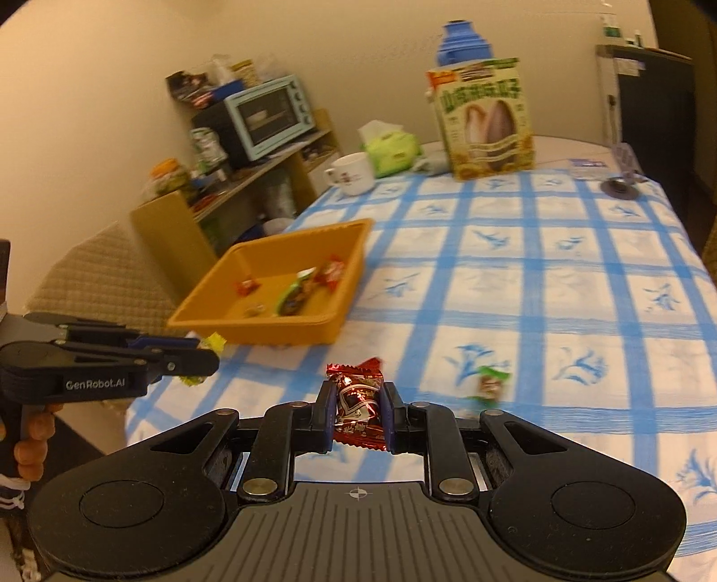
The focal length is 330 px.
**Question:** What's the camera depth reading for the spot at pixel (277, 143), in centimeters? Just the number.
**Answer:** 127.3

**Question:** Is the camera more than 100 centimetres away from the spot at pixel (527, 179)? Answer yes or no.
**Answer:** No

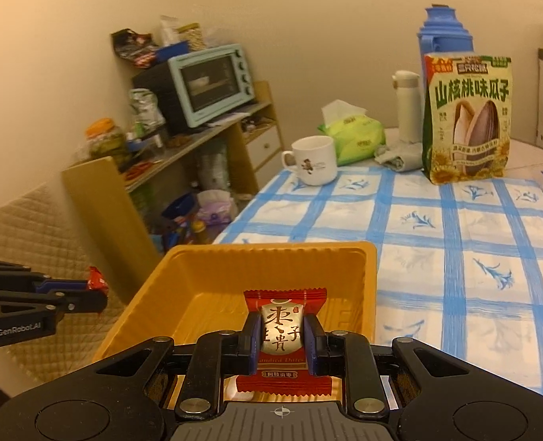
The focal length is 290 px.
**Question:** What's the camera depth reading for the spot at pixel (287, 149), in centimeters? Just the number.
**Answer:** 151.8

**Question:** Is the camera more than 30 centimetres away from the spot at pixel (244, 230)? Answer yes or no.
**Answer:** Yes

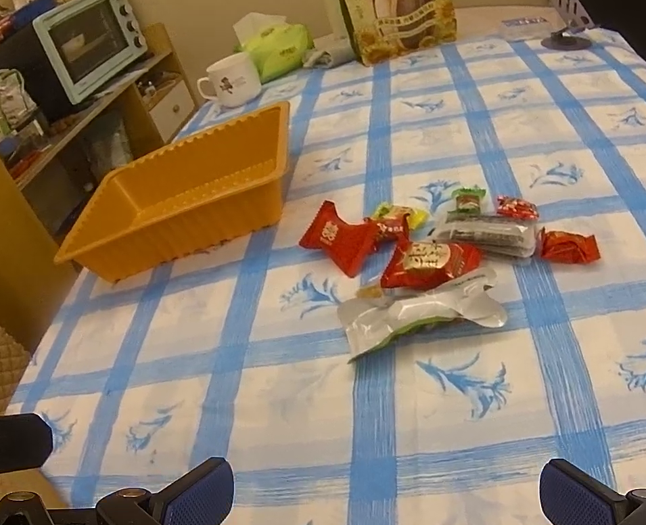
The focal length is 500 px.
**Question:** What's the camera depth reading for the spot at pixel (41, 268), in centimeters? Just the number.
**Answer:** 108.1

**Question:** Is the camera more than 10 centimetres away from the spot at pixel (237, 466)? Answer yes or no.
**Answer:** Yes

